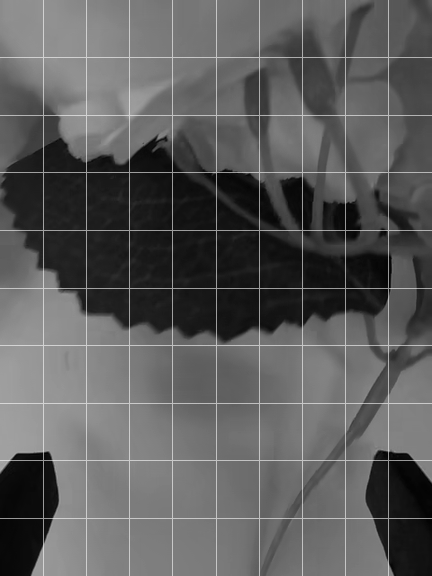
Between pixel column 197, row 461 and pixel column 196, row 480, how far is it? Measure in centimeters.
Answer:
0.9 centimetres
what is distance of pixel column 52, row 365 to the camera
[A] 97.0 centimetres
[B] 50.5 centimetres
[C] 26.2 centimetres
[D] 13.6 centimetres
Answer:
D
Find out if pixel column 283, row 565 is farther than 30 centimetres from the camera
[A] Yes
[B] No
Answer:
B
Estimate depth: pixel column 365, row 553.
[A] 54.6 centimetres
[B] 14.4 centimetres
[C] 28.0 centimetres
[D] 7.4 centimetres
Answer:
B
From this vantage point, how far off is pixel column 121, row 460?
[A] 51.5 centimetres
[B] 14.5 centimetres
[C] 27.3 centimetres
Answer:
B
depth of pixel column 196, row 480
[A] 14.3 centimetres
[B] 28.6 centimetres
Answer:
A
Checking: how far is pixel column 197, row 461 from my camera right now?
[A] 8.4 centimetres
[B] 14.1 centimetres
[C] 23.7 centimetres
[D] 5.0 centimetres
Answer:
B
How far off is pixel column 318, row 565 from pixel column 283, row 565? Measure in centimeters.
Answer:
1.5 centimetres
